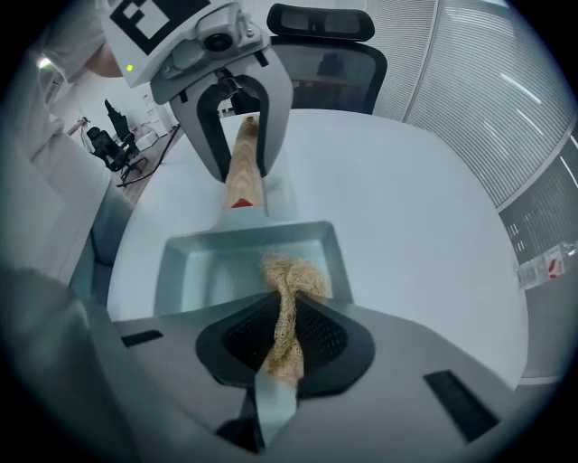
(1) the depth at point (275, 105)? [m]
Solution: 0.086 metres
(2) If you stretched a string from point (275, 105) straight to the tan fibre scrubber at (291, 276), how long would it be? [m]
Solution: 0.143 metres
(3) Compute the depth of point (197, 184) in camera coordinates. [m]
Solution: 0.181 metres
